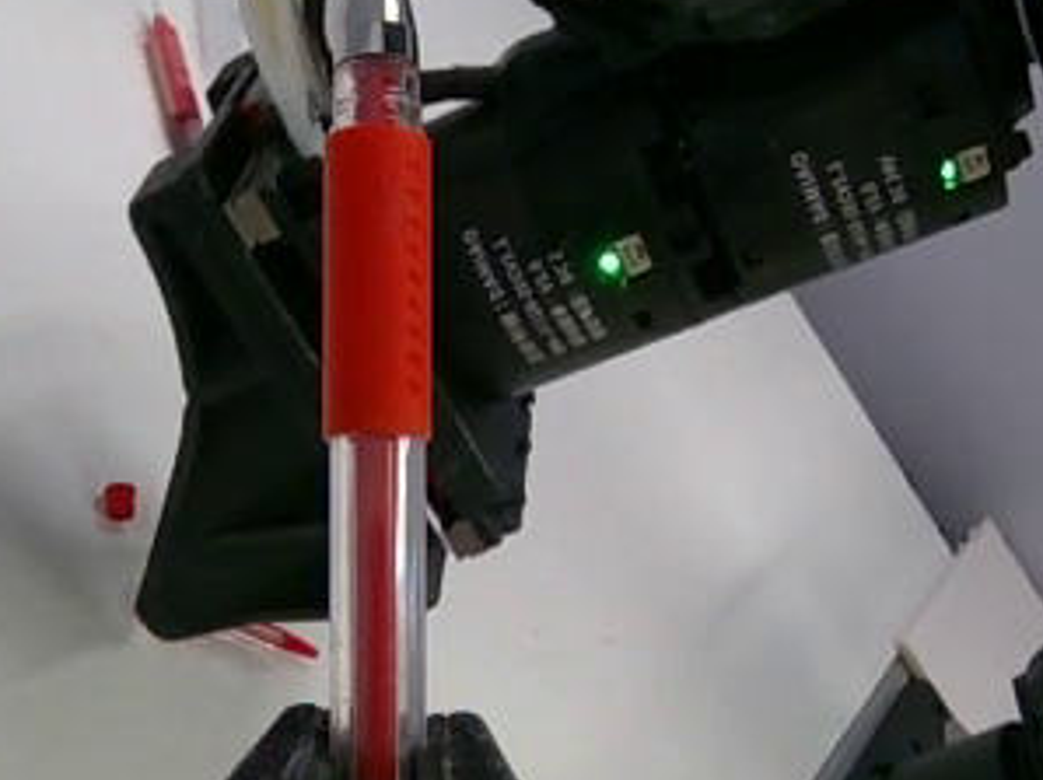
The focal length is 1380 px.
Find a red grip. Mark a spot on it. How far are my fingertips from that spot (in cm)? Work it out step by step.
Where the fingertips would meet: pixel (382, 736), depth ~ 14.9 cm
Red grip: pixel (376, 162), depth ~ 12.8 cm
Forward = object depth - fingertip depth = 12.8 - 14.9 = -2.1 cm
Right of the fingertips ~ 0.0 cm
Down from the fingertips ~ -5.6 cm
Straight-line distance = sqrt(forward**2 + right**2 + down**2) = sqrt((-2.1)**2 + 0.0**2 + (-5.6)**2) = 6.0 cm
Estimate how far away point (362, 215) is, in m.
0.128
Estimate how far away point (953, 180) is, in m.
0.226
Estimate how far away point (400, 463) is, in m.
0.128
